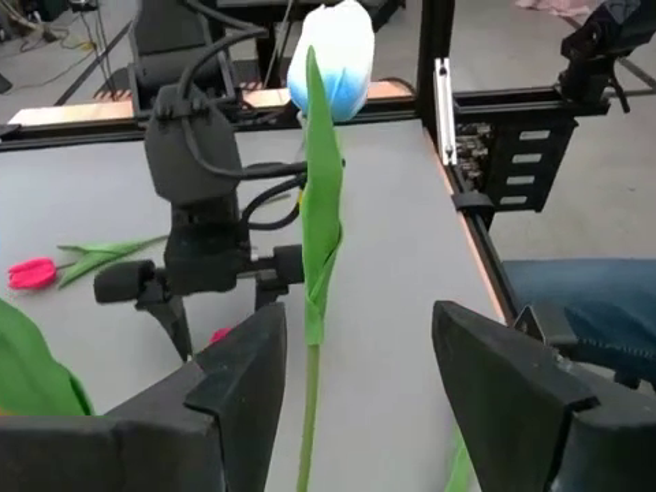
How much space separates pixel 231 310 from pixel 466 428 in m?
0.388

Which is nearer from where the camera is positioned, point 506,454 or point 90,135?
point 506,454

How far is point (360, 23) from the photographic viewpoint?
0.587ft

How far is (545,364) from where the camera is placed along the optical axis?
7.2 cm

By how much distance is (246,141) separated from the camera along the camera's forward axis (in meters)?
0.699

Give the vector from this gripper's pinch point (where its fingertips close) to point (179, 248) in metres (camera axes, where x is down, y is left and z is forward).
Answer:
(-0.019, 0.116, 0.214)

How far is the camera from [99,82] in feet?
10.160

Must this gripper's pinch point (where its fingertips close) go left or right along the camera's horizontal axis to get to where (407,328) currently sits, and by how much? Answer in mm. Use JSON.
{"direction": "right", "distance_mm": 69}

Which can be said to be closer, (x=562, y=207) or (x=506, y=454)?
(x=506, y=454)

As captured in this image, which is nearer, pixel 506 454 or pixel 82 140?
pixel 506 454

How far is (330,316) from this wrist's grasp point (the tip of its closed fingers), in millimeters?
336

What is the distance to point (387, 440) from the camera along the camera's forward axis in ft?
1.144

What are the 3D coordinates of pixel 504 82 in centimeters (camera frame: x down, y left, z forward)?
(-99.8, -108.1, 273.4)

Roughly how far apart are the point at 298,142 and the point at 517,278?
0.394 meters

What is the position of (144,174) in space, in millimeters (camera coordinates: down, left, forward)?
(-106, 273, 650)

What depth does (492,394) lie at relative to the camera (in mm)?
75

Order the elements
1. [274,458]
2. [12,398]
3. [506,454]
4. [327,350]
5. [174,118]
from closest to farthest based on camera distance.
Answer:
[506,454]
[12,398]
[174,118]
[274,458]
[327,350]

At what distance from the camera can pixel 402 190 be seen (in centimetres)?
58.5

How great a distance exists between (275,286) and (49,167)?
20.44 inches

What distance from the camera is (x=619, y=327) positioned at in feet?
2.094

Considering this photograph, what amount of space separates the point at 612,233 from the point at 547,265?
1.275 m

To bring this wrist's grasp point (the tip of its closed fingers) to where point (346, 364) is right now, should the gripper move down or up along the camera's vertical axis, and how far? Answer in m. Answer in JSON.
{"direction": "down", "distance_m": 0.087}

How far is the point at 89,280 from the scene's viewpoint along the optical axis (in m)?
0.494

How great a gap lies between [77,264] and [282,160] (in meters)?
0.306

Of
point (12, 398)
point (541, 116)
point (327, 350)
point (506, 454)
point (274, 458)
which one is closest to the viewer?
point (506, 454)

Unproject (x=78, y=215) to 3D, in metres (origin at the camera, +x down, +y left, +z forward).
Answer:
(-0.041, 0.336, 0.585)

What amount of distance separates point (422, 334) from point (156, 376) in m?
0.251
